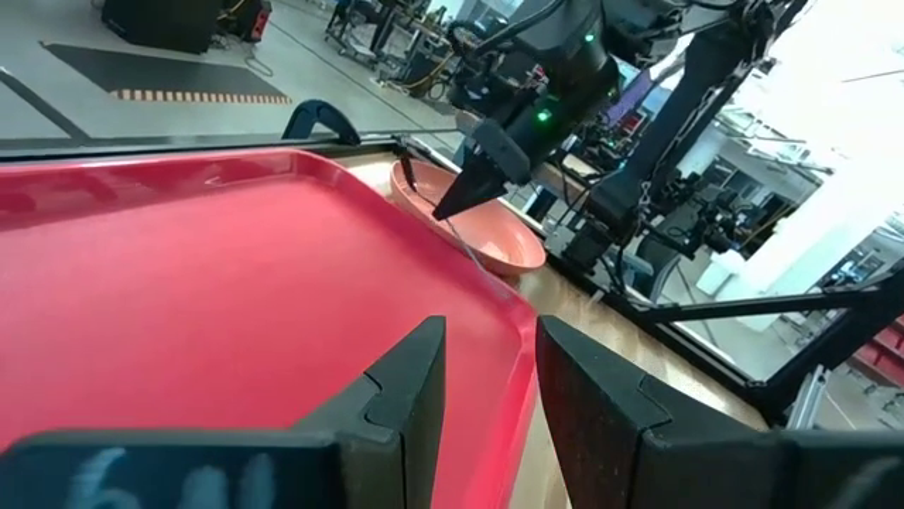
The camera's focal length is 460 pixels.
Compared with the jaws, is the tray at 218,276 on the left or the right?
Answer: left
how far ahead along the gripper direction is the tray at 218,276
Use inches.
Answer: around 8 in
